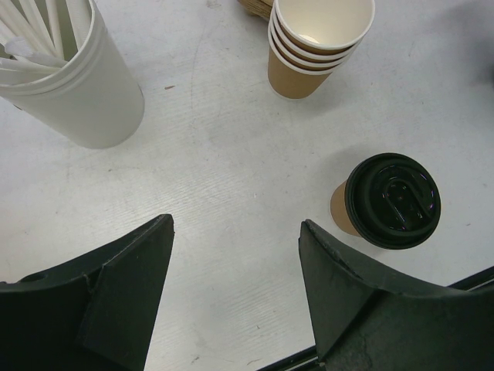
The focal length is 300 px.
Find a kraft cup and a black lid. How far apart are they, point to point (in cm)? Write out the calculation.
Kraft cup: at (325, 27), depth ≈ 27.2 cm
Black lid: at (391, 193), depth ≈ 26.7 cm
Difference in the image plane ≈ 16.0 cm
Depth difference = 27.2 − 26.7 = 0.5 cm
Distance = √(difference in the image plane² + depth difference²) = √(16.0² + 0.5²) = 16.0 cm
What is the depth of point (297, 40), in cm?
25.5
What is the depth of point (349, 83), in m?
0.394
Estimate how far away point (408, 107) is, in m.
0.394
